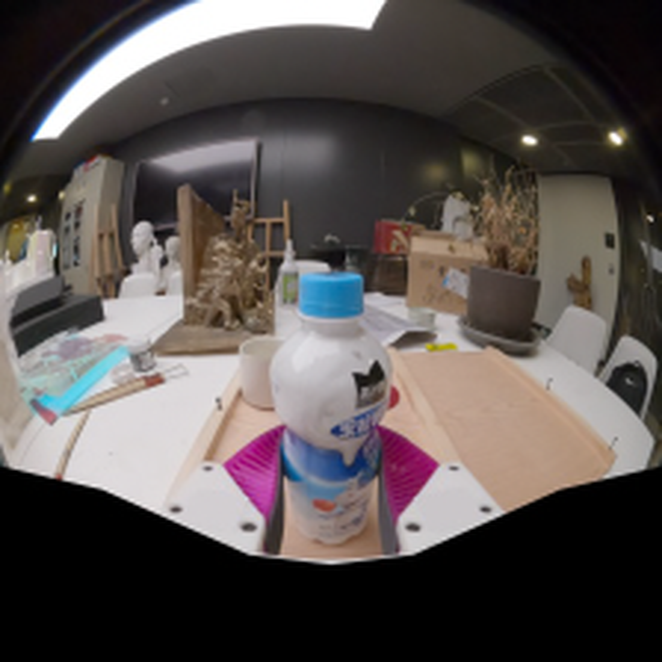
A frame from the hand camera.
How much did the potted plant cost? I can't tell the plant's price from the photo.
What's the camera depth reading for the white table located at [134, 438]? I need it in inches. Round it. 9
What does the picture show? A wide-angle view from a gripper over a white table in a dark-walled room, with a bottle between its magenta fingers and art items, a cardboard box and a potted dried plant behind it.
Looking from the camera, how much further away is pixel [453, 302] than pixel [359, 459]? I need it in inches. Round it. 31
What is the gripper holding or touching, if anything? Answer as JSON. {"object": "white and blue plastic bottle with a blue cap"}
